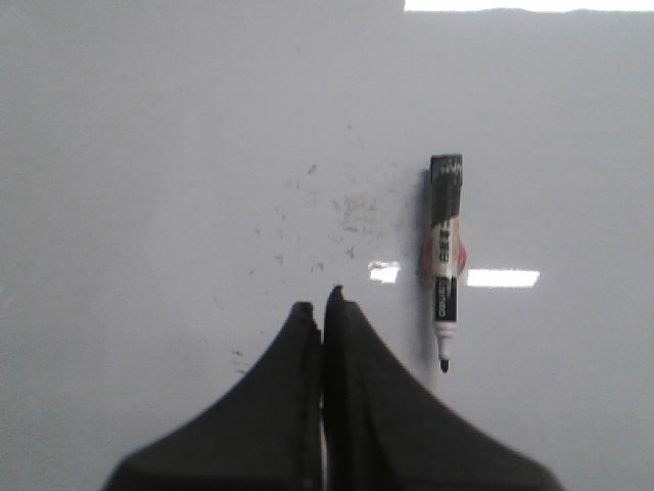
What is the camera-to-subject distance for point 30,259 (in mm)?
373

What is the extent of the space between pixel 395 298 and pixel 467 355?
63 millimetres

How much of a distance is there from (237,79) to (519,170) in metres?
0.219

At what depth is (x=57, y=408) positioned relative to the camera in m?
0.358

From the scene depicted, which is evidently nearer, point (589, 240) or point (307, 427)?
point (307, 427)

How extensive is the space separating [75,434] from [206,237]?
16.5 centimetres

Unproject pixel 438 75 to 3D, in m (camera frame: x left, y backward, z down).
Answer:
(-0.083, -0.376, -0.110)

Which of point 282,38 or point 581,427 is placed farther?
point 282,38

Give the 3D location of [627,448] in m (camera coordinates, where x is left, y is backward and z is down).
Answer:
(-0.200, -0.336, 0.151)

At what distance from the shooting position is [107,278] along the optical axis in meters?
0.369

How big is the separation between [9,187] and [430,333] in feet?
1.080

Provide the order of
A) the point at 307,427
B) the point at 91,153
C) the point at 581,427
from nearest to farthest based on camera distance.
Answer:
1. the point at 307,427
2. the point at 581,427
3. the point at 91,153

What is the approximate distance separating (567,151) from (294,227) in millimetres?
206

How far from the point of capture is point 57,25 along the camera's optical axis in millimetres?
383

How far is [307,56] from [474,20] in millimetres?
129

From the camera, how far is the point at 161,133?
1.217 feet

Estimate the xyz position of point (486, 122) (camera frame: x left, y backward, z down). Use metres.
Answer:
(-0.117, -0.372, -0.074)

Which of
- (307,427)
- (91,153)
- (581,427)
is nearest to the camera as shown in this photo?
(307,427)

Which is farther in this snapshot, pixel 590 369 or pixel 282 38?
pixel 282 38

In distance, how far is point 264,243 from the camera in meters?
0.358

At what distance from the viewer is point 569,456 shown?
0.338 metres

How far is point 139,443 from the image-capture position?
0.352 metres

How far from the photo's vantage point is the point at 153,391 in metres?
0.357
